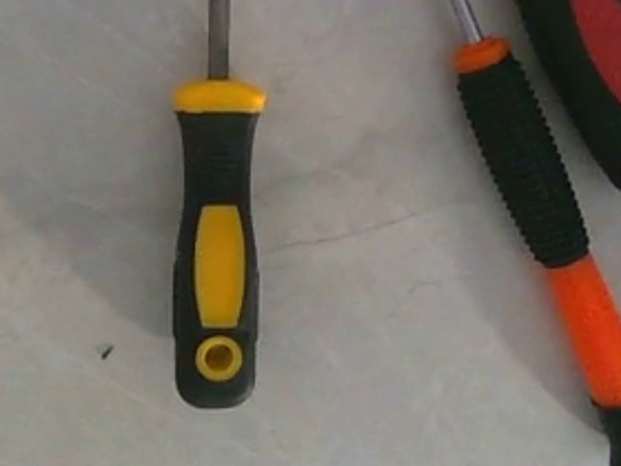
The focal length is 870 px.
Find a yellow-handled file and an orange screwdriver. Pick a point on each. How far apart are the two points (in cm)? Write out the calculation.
Yellow-handled file: at (211, 251), depth ≈ 15.7 cm
Orange screwdriver: at (551, 251), depth ≈ 16.8 cm
Offset in the image plane ≈ 6.5 cm
Depth offset = 16.8 − 15.7 = 1.1 cm
Total distance = √(offset in the image plane² + depth offset²) = √(6.5² + 1.1²) = 6.6 cm
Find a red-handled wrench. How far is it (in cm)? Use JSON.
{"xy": [599, 41], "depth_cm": 15.7}
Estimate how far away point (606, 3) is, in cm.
15.6
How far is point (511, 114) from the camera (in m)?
0.16
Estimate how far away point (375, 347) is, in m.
0.18
